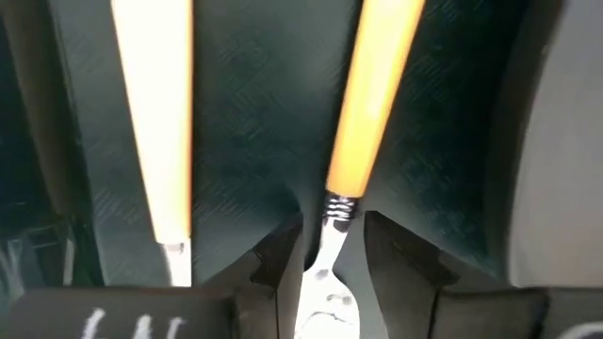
**Question:** A vertical partition drawn in the image halfway between the spoon at [363, 104] and the fork at [154, 112] splits the picture in two. Which part holds the spoon at [363, 104]: left or right?
**Answer:** right

**Question:** To find the fork at [154, 112] in the image after spotting the spoon at [363, 104], should I look left or right?
**Answer:** left

